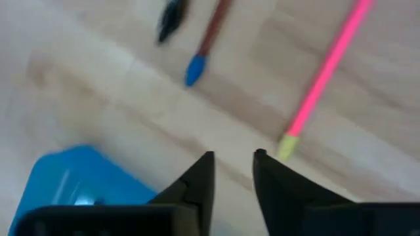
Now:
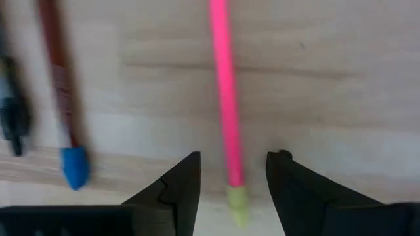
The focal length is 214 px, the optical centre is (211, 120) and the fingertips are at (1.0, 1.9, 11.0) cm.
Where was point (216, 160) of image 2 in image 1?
[285, 113]
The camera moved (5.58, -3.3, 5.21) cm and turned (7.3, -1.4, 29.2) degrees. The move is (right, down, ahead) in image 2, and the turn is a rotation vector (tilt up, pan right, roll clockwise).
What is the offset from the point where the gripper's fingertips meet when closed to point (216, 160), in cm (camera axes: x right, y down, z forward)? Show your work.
Same point in image 1: (285, 113)
Lens distortion: small
With the camera's turn undone = (285, 113) rotated by (-7.3, 1.4, -29.2) degrees = (284, 103)
Shift in x = 284 - 216 = 68 px
Pixels from centre = 284 - 211 = 73 px
Depth = (focal length * move right - pixels from centre * move ahead) / shift = (214 * 5.58 - 73 * 5.21) / 68 = (1194.12 - 380.33) / 68 = 813.79 / 68 = 12.0 cm
Right of the camera = (x - centre x) * depth / focal length = (216 - 211) * 12.0 / 214 = 0.3 cm
Down from the camera = (y - centre y) * depth / focal length = (160 - 120) * 12.0 / 214 = 2.2 cm
From the fingertips = (right, down, depth) - fingertips = (0.3, 2.2, 12.0) - (1.0, 1.9, 11.0) = (-0.7, 0.3, 1.0) cm
Between the fingers? maybe
